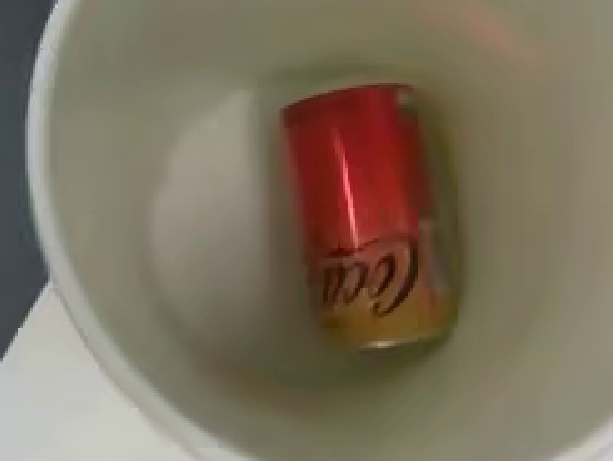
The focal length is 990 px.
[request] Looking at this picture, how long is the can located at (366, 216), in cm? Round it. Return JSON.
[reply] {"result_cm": 11}
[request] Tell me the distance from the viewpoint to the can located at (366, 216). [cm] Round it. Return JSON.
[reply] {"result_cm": 43}
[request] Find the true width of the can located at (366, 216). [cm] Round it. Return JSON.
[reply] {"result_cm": 6}
